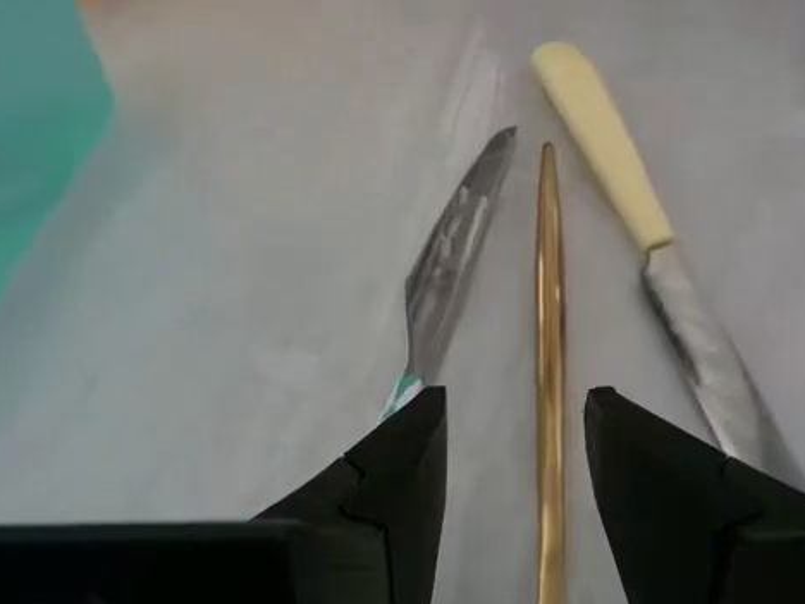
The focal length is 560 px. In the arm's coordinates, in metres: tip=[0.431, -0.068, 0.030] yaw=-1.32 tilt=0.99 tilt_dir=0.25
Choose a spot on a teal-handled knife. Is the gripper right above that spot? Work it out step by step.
Teal-handled knife: pixel (456, 258)
Spot straight below the gripper: (508, 472)
Offset right in the image ≈ -0.013 m
Offset up in the image ≈ 0.066 m
Image right, in the arm's axes = (cos(yaw), sin(yaw)) = (cos(-1.32), sin(-1.32)) = (0.248, -0.969)
Image up, in the arm's axes = (-sin(yaw), cos(yaw)) = (0.969, 0.248)
Move = offset right × image right + offset up × image up = -0.013 × (0.248, -0.969) + 0.066 × (0.969, 0.248) = (0.061, 0.029) m
Target = tip + move = (0.431, -0.068) + (0.061, 0.029) = (0.492, -0.039) m
Length of the move = √(0.061² + 0.029²) = 0.068 m
Lined up (within 0.02 m)? 0.068 ≥ 0.02, so no
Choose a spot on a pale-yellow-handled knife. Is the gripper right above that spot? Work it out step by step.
Pale-yellow-handled knife: pixel (602, 141)
Spot straight below the gripper: (508, 472)
Offset right in the image ≈ 0.037 m
Offset up in the image ≈ 0.112 m
Image right, in the arm's axes = (cos(yaw), sin(yaw)) = (cos(-1.32), sin(-1.32)) = (0.248, -0.969)
Image up, in the arm's axes = (-sin(yaw), cos(yaw)) = (0.969, 0.248)
Move = offset right × image right + offset up × image up = 0.037 × (0.248, -0.969) + 0.112 × (0.969, 0.248) = (0.118, -0.008) m
Target = tip + move = (0.431, -0.068) + (0.118, -0.008) = (0.549, -0.076) m
Length of the move = √(0.118² + (-0.008)²) = 0.118 m
Lined up (within 0.02 m)? 0.118 ≥ 0.02, so no
